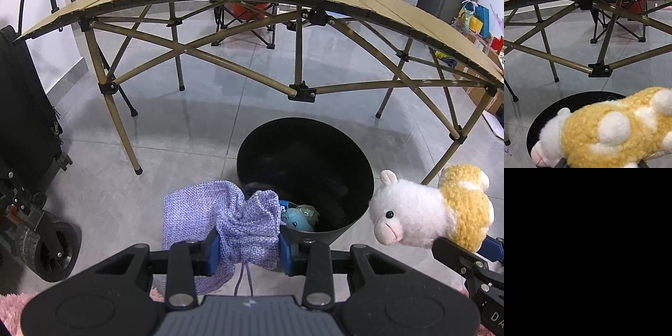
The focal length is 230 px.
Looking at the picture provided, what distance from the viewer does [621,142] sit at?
0.12m

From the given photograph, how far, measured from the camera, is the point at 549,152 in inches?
6.24

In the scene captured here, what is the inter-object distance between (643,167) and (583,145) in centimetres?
3.5

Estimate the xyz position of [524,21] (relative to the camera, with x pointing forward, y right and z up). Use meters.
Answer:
(2.399, -0.710, 0.709)

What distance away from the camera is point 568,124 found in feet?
0.44

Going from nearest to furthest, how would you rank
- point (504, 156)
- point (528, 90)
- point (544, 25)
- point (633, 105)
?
1. point (633, 105)
2. point (544, 25)
3. point (504, 156)
4. point (528, 90)

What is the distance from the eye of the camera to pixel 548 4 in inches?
89.14

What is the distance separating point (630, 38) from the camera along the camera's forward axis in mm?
1401

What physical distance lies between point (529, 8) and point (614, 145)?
2.49m

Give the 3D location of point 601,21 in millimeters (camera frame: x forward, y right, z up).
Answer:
(1645, 93, 470)

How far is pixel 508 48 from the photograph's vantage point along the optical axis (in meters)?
0.53

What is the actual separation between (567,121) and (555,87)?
935mm

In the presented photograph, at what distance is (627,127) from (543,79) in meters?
1.06

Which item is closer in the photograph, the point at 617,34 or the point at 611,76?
the point at 611,76

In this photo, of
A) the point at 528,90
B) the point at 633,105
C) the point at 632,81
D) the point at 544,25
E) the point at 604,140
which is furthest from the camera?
the point at 528,90

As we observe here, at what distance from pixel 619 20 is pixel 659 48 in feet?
4.67

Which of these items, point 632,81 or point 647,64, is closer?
point 632,81

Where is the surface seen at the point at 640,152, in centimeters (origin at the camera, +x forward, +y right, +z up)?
(12.1, 2.9, -3.8)

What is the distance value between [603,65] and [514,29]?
6.397 feet

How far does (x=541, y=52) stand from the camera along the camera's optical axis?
1.611 ft

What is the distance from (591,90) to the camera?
3.207 feet

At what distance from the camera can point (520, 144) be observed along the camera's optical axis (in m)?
0.77
